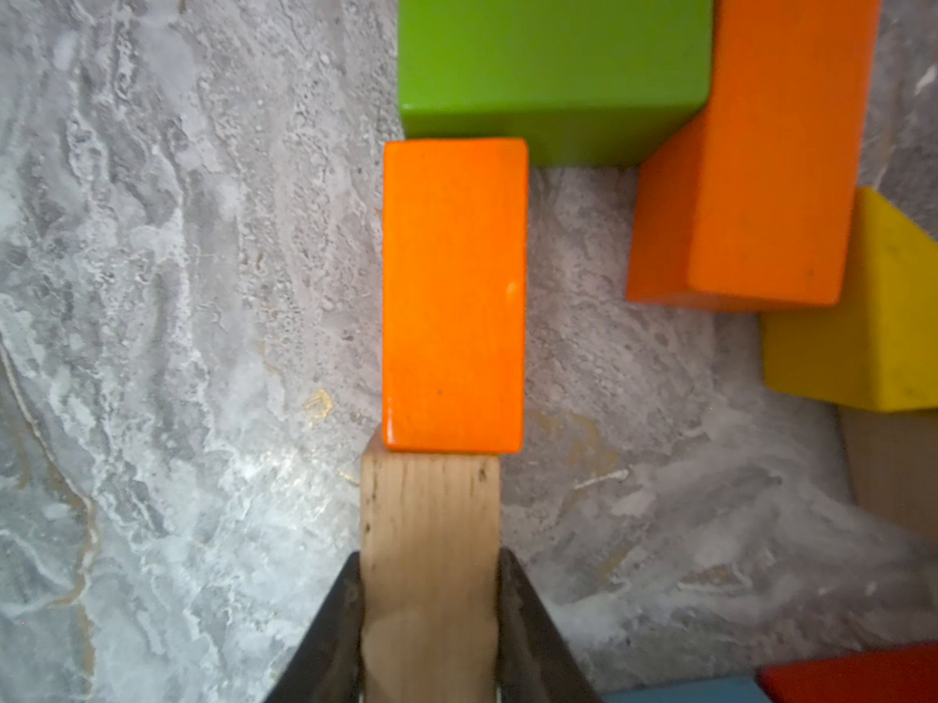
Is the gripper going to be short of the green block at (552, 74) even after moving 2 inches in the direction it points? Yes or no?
No

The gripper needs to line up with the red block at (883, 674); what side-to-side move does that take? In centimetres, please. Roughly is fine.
Right by 11 centimetres

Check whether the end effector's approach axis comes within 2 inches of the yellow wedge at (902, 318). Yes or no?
No

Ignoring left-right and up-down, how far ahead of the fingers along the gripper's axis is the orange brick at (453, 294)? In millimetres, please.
Approx. 13 millimetres

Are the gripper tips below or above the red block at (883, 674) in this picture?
Above

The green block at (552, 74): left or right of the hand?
Right

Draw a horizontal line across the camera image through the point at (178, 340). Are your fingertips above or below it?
Below

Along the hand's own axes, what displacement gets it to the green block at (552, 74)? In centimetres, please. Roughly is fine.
Right by 2 centimetres / up by 10 centimetres / forward by 3 centimetres

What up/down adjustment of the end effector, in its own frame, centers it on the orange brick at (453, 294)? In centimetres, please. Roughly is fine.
Up by 6 centimetres

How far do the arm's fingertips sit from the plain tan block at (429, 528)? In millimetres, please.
Approx. 22 millimetres

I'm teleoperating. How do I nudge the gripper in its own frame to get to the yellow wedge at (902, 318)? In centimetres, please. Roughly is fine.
Right by 9 centimetres / up by 6 centimetres / forward by 1 centimetre

